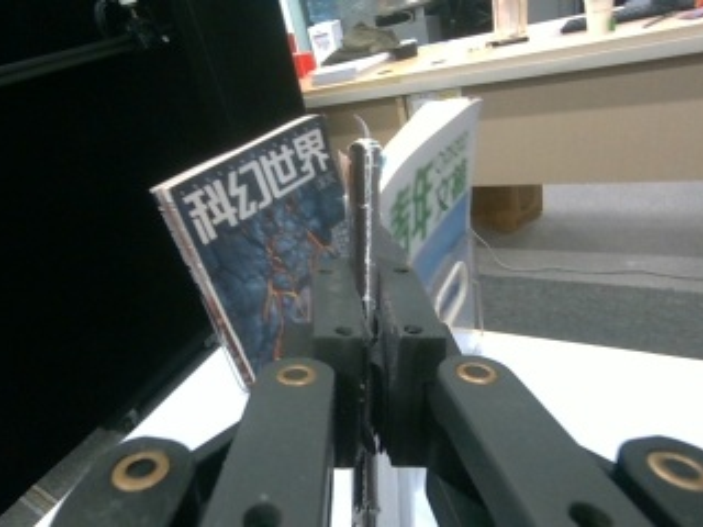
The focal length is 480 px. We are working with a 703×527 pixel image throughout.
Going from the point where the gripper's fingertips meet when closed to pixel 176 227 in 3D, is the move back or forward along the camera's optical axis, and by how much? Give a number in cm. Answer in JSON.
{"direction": "forward", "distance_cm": 24.7}

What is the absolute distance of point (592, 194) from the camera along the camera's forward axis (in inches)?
86.28

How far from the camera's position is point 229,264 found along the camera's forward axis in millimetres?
393

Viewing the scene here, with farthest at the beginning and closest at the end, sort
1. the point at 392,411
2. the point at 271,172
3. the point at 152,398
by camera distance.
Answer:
the point at 152,398
the point at 271,172
the point at 392,411

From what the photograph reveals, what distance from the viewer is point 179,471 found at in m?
0.053

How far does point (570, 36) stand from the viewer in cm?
146.5

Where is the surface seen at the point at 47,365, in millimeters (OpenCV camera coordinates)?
(-792, 267, 1181)

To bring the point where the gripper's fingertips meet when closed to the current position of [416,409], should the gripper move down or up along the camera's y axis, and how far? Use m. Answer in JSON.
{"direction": "down", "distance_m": 0.018}

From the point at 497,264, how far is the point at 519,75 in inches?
27.48

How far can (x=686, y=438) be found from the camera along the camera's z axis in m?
0.383

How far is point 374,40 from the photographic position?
6.221 ft

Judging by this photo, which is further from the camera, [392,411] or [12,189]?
[12,189]

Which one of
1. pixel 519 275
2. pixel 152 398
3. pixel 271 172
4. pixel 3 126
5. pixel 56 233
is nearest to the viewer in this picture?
pixel 271 172

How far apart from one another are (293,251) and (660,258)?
1.650 metres

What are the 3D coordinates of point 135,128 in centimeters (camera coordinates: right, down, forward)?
(-61.2, -38.1, 130.5)

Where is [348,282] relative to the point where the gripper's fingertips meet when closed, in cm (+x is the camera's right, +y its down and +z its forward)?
(-0.1, -0.3, -1.4)

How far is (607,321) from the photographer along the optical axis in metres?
1.467

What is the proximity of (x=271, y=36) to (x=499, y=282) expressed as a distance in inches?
44.02

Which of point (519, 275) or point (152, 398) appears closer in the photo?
point (152, 398)

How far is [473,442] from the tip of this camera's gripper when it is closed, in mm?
56

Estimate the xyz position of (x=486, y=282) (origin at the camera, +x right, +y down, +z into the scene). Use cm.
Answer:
(48.4, 6.8, 177.0)

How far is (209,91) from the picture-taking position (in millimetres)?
1427

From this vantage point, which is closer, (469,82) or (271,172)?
(271,172)

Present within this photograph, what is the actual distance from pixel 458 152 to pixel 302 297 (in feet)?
0.627

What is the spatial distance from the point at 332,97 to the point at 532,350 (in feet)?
4.774

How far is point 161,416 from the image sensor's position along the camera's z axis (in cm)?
52.4

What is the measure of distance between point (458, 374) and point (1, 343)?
1.333 m
